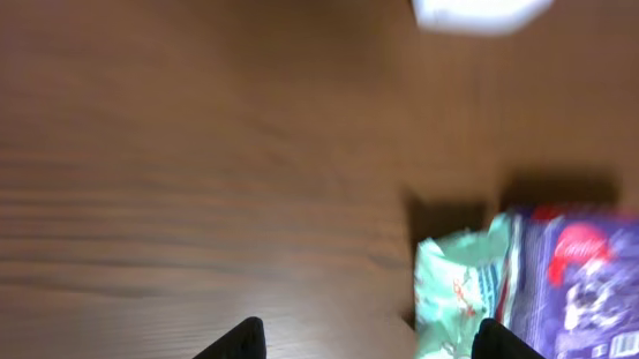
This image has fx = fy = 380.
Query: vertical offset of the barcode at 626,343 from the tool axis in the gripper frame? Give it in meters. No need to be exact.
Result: 0.15 meters down.
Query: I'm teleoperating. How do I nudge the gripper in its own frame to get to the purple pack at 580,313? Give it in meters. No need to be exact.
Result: 0.15 meters right, 0.11 meters down, 0.13 meters forward.
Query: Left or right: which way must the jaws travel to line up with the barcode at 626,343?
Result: Right.
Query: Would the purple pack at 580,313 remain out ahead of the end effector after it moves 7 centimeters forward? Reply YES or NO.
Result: YES.
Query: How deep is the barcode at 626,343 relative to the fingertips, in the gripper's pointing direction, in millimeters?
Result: 141 millimeters.
